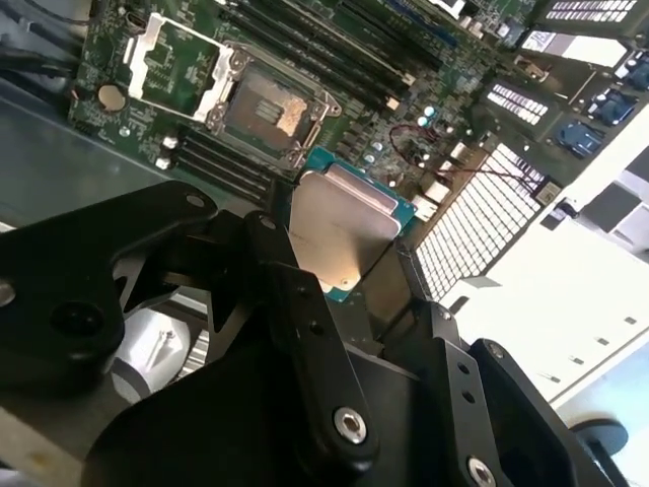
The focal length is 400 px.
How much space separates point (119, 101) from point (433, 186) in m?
0.264

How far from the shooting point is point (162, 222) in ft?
0.298

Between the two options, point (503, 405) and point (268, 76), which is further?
point (268, 76)

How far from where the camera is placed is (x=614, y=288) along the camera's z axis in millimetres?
452

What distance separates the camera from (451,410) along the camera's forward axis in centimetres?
7.6

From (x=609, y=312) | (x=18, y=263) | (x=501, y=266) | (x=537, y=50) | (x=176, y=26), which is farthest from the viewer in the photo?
(x=609, y=312)

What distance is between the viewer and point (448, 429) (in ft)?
0.237

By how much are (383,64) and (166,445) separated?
1.007 ft

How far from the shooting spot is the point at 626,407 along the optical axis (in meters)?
1.921

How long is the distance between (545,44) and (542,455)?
0.278m

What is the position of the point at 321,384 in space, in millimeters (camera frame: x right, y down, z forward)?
(0, 23, 66)

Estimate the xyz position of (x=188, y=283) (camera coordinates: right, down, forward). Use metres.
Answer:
(-0.034, 0.010, 0.101)

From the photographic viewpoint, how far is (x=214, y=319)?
10.1cm

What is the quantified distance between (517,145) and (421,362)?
0.230 m

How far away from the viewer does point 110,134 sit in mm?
338

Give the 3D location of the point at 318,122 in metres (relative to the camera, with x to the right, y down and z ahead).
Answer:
(-0.004, -0.099, 0.329)

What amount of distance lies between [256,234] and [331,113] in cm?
24.9

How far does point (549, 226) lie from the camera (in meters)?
0.215

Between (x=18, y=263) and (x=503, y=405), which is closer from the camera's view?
(x=18, y=263)

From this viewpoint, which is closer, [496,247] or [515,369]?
[515,369]

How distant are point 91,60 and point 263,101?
13.6cm

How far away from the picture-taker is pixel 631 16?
20.6 cm

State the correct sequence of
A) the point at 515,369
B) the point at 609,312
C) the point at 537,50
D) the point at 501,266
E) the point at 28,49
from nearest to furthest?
the point at 515,369, the point at 501,266, the point at 537,50, the point at 28,49, the point at 609,312
